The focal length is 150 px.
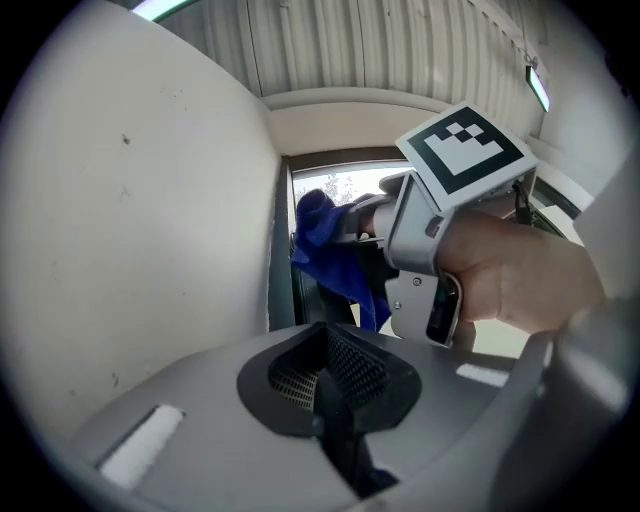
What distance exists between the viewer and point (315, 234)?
14.3cm

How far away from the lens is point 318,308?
17.2 centimetres

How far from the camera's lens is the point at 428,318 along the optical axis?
0.324ft

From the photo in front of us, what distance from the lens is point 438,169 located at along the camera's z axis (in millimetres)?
78

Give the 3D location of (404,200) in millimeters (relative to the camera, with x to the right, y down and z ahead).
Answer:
(61, -39, 101)

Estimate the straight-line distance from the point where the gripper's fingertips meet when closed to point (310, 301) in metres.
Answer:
0.073

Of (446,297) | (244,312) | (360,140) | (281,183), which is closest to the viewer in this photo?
(446,297)

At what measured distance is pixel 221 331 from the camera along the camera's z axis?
0.282 feet

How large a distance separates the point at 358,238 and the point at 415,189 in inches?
2.40

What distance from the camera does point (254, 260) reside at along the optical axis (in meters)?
0.176

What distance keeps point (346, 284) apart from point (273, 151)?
0.650 metres

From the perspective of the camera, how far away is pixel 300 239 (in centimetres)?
14.6

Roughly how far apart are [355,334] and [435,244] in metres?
0.076

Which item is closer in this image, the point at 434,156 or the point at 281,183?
the point at 434,156

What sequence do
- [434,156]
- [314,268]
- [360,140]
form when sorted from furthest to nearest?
1. [360,140]
2. [314,268]
3. [434,156]

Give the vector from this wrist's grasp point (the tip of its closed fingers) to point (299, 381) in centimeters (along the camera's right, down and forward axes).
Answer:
(-1.9, 0.9, -5.0)

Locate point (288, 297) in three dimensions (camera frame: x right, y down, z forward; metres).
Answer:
(-0.040, 0.054, 0.176)

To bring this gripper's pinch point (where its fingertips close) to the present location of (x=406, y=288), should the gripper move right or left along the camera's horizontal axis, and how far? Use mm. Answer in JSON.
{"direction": "right", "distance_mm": 58}

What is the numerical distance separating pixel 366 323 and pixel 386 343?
9.6 centimetres

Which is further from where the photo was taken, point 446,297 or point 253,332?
point 253,332

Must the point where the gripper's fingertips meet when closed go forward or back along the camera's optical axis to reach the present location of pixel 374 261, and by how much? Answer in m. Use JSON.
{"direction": "forward", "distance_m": 0.028}

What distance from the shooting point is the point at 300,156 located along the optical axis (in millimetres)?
839

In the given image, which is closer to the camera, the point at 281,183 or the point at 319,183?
the point at 281,183

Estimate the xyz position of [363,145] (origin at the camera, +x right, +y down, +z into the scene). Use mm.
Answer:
(274, -710, 856)

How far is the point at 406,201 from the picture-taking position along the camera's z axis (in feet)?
0.328

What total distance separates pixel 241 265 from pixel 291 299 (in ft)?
0.230

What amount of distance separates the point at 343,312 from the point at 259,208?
0.208 metres
